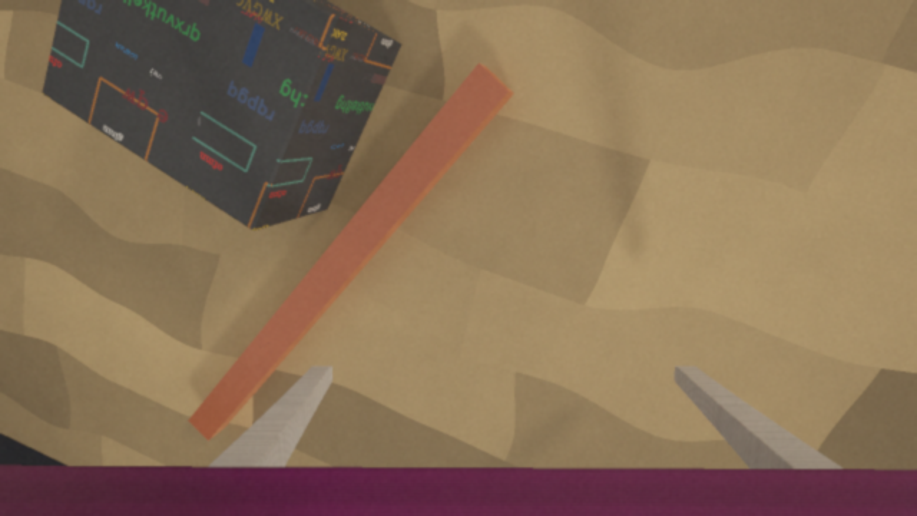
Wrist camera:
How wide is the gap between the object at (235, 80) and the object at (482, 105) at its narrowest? 1 cm.
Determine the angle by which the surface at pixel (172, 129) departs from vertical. 90°.
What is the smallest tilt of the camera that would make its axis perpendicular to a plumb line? 69°.
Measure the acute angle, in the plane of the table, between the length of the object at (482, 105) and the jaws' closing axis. 48°.
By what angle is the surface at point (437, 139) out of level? 0°.
